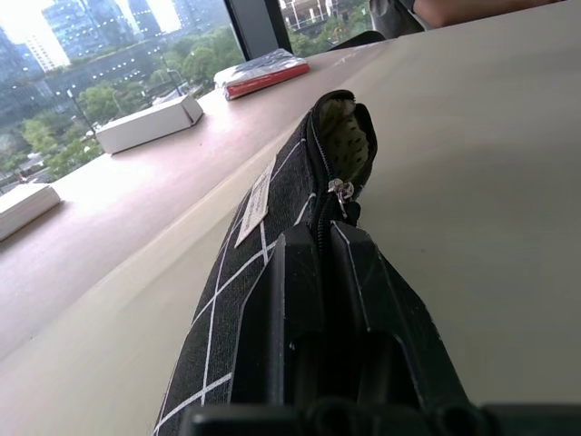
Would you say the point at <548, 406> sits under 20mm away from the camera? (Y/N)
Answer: N.
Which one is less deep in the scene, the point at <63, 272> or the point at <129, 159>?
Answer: The point at <63, 272>.
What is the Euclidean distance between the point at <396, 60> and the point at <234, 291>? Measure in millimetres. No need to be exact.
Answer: 421mm.
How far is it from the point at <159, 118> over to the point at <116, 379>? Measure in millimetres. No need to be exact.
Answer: 433mm.
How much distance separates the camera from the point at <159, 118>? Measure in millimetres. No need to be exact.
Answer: 524mm.
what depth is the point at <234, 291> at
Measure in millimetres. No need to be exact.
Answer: 129mm.
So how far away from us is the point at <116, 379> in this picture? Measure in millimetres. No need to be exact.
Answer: 171mm.
